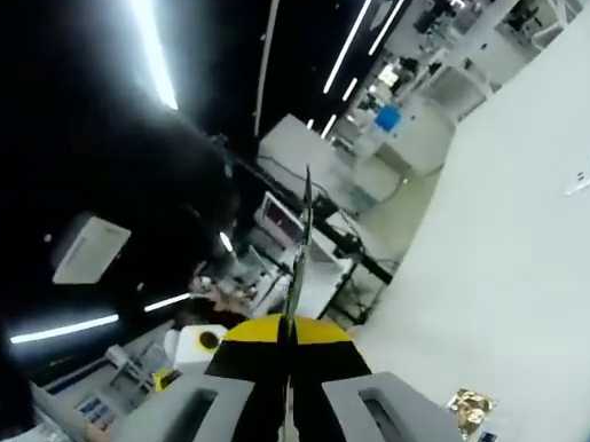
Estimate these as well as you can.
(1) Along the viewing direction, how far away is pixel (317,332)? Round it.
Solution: 9 centimetres.
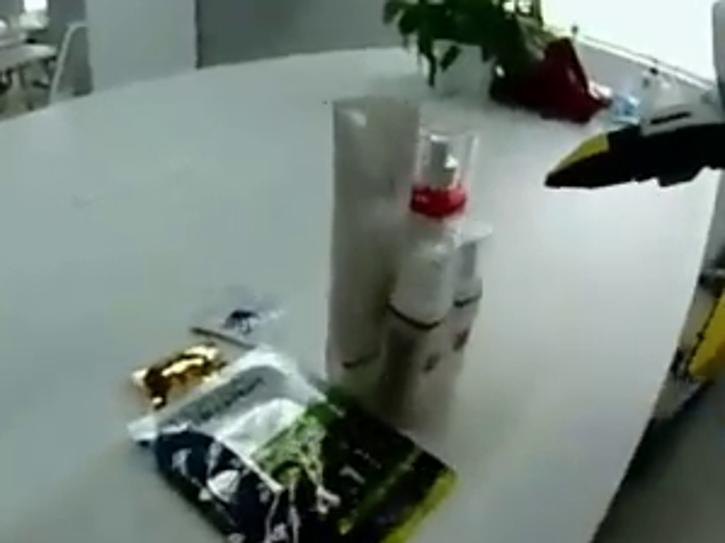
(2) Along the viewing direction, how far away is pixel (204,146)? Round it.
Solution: 70 centimetres.
